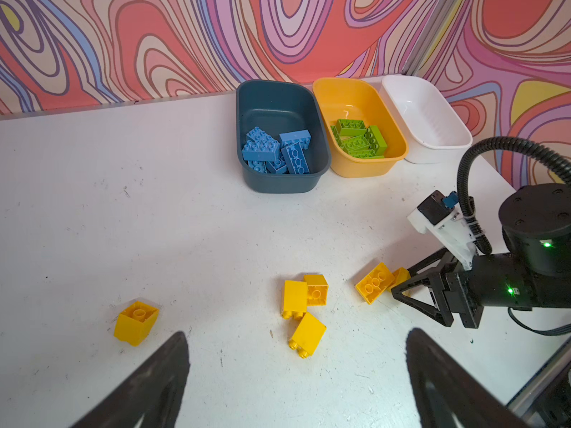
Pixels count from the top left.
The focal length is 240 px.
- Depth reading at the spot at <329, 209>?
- 44.8 cm
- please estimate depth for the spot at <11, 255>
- 33.4 cm
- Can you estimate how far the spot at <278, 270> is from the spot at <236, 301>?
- 7.6 cm
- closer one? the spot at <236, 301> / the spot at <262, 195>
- the spot at <236, 301>
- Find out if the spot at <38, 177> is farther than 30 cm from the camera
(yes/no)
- yes
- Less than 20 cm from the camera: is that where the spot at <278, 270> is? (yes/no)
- no
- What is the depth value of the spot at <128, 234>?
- 37.0 cm
